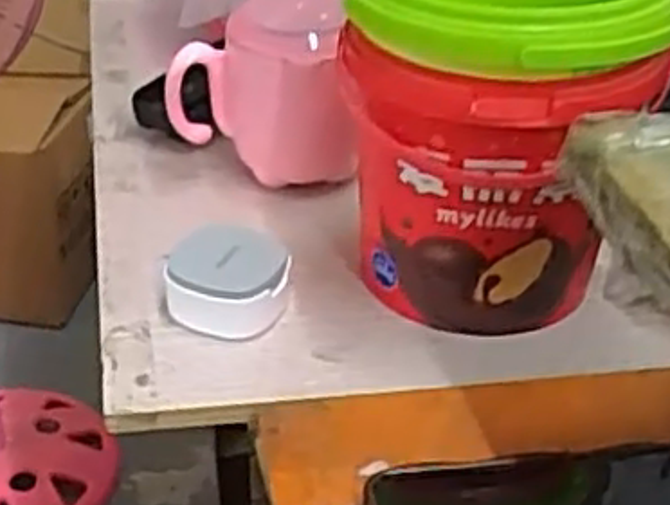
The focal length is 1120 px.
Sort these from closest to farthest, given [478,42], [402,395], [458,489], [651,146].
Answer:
[651,146] < [478,42] < [402,395] < [458,489]

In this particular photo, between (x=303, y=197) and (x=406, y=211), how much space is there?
13.5cm

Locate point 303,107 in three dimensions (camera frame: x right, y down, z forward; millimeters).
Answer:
(-17, -75, 585)

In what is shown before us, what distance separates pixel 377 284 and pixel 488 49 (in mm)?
138

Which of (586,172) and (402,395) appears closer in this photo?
(586,172)

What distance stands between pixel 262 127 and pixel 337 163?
0.046 metres

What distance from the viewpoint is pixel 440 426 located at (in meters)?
0.447

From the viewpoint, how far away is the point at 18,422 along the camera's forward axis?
143.3cm

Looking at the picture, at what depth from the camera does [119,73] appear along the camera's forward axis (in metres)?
0.735

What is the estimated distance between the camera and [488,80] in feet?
1.438

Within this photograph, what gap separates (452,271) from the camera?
0.500 m

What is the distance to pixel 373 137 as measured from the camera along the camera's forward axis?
48.0 centimetres

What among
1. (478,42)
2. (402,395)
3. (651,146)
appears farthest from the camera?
(402,395)

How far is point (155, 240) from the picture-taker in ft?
1.887

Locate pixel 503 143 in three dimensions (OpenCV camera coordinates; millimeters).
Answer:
(64, -42, 452)

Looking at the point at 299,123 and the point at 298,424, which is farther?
the point at 299,123

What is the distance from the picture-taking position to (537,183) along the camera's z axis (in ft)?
1.525

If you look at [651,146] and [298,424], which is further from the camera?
[298,424]

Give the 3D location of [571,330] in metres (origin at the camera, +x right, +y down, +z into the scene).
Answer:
(0.108, 0.037, 0.536)

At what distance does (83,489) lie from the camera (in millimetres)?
1374

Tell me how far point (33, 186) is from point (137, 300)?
3.619ft

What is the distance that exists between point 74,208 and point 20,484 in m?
0.424

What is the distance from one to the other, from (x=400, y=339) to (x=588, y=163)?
0.506 ft
